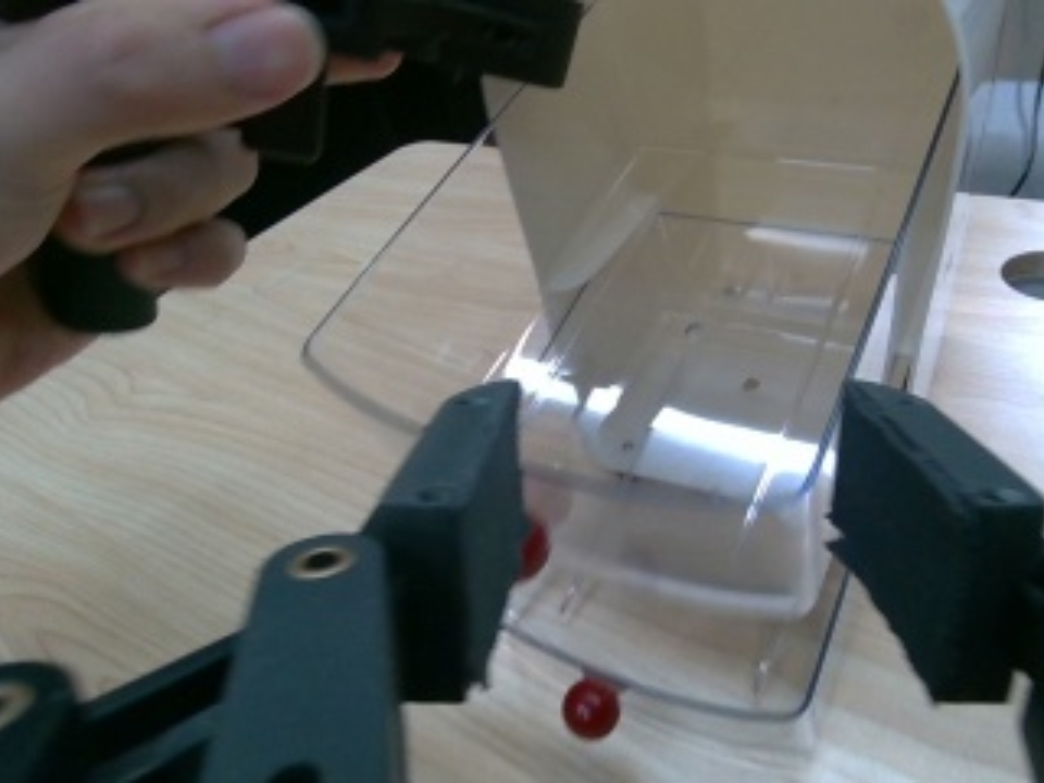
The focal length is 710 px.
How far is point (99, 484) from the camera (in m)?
0.364
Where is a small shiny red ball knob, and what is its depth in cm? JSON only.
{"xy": [592, 709], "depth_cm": 21.3}
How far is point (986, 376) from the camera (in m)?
0.332
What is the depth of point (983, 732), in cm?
21.7
